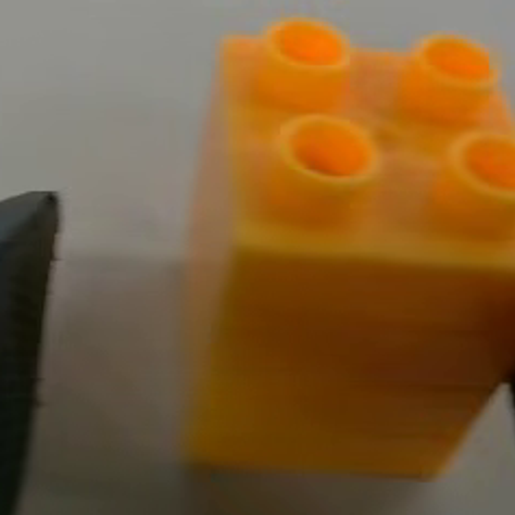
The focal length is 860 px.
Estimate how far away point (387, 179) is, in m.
0.08
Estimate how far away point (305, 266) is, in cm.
7.6
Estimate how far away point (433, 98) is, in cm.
8.9
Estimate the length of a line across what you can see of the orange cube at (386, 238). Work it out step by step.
Real span ≈ 4.9 cm
Endpoints: (372, 475), (398, 52)
Span in pixels = √((398 − 372)² + (475 − 52)²) = 424 px
